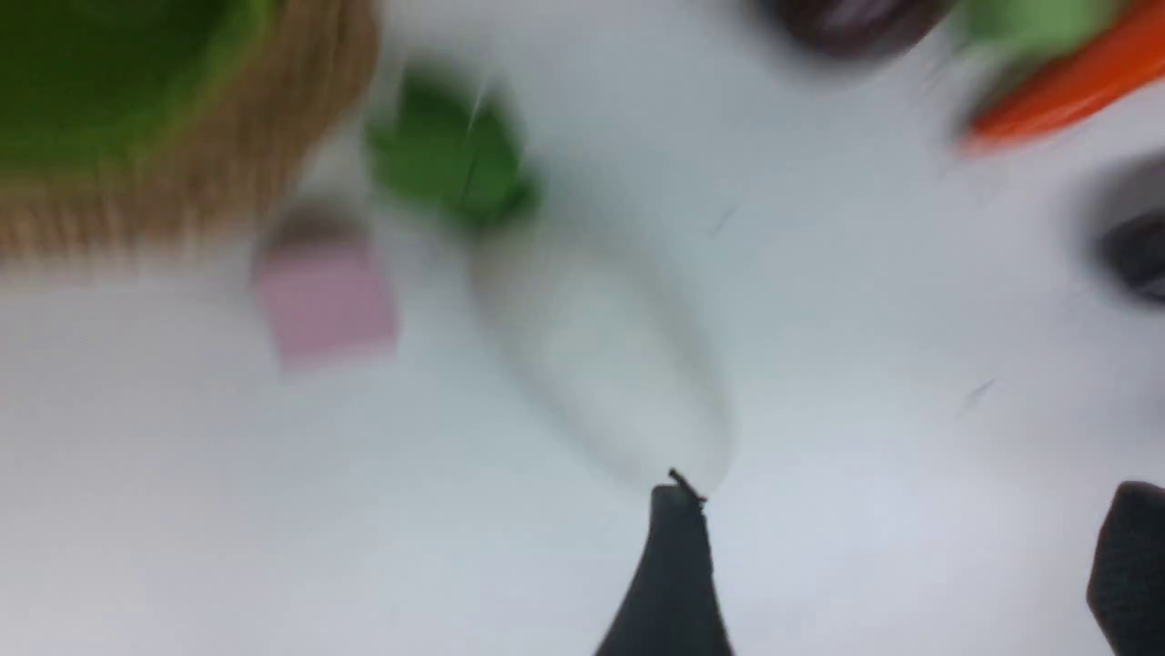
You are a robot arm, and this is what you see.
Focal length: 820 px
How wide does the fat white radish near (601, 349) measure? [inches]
I'd estimate 2.4 inches.

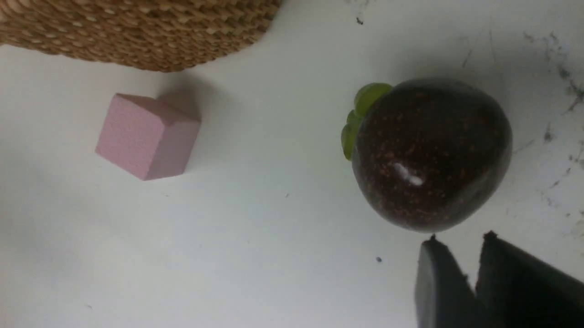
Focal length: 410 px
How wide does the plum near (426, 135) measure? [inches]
I'd estimate 2.4 inches.

